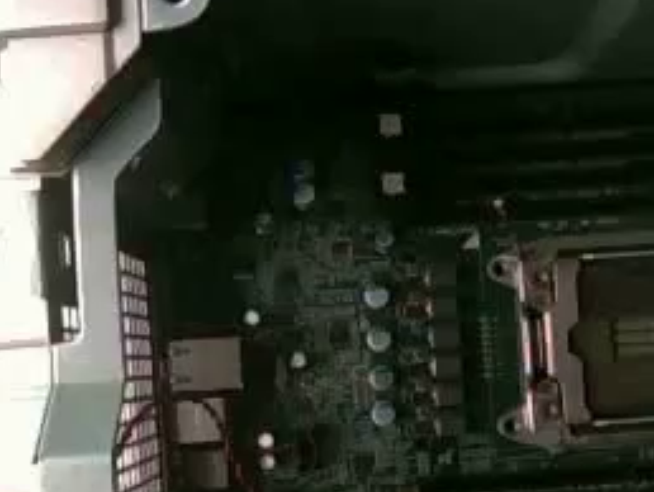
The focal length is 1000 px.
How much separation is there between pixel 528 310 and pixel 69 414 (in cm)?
18.5

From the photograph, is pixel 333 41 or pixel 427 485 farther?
pixel 427 485

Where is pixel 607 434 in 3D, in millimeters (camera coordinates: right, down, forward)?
(99, 67, 344)

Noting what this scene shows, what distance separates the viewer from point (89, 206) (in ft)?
0.743

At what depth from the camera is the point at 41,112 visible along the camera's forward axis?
21.9 centimetres

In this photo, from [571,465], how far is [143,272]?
162mm

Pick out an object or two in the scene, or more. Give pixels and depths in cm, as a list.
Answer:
- empty processor socket [647,336]: 34.7 cm

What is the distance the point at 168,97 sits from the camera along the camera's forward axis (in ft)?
0.777

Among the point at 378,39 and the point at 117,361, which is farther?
the point at 378,39

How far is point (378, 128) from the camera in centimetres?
35.2

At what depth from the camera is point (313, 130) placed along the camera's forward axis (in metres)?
0.364

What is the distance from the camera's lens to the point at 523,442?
34.7 centimetres

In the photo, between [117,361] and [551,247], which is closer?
[117,361]

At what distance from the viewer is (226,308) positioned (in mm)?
359

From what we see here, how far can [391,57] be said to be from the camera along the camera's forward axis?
0.332 m

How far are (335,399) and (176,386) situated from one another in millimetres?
59

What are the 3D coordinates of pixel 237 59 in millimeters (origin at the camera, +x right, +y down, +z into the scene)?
(-27, -56, 313)
